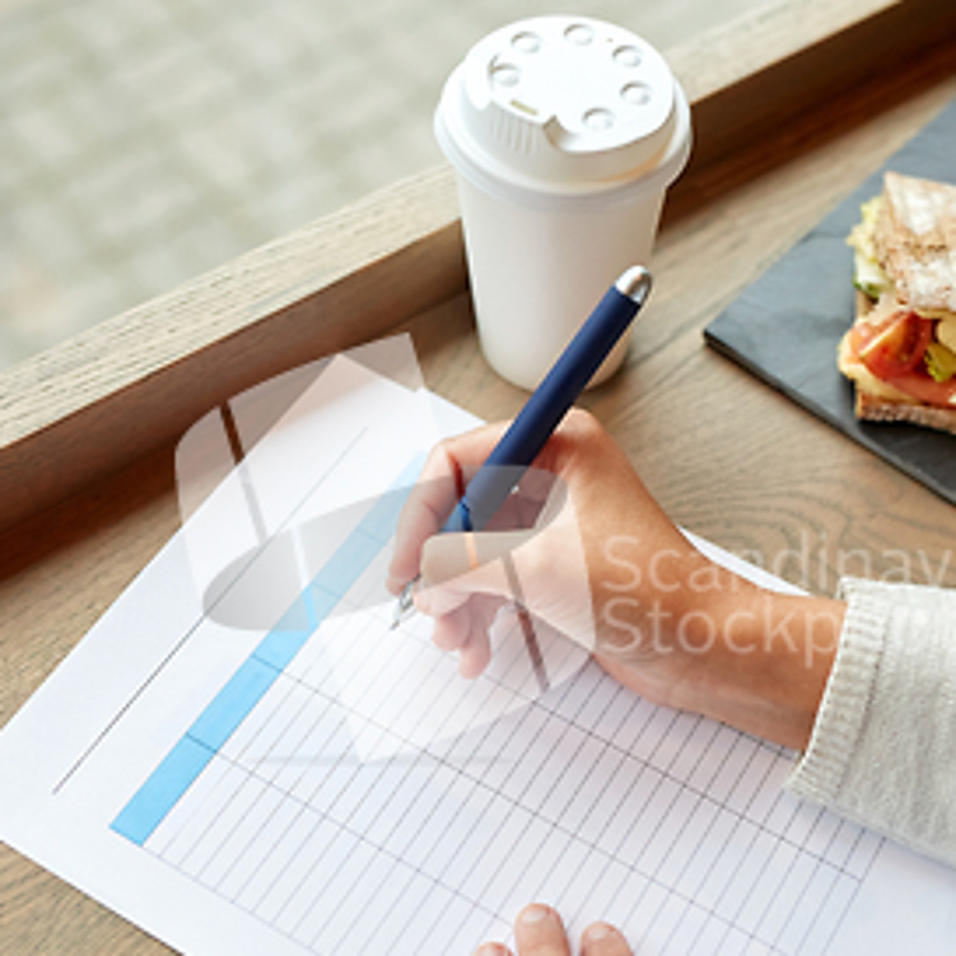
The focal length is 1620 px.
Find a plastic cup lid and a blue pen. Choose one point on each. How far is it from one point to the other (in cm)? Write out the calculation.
Plastic cup lid: at (565, 113), depth ≈ 47.7 cm
Blue pen: at (544, 411), depth ≈ 49.4 cm
Offset across the image ≈ 8.6 cm
Depth offset = 49.4 - 47.7 = 1.7 cm
Total distance = √(offset across the image² + depth offset²) = √(8.6² + 1.7²) = 8.8 cm
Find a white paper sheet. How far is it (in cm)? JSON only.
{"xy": [481, 810], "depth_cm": 49.6}
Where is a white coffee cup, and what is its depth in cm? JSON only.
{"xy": [558, 176], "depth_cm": 47.8}
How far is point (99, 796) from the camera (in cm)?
49.3
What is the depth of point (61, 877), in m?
0.482
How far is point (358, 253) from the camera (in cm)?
56.0
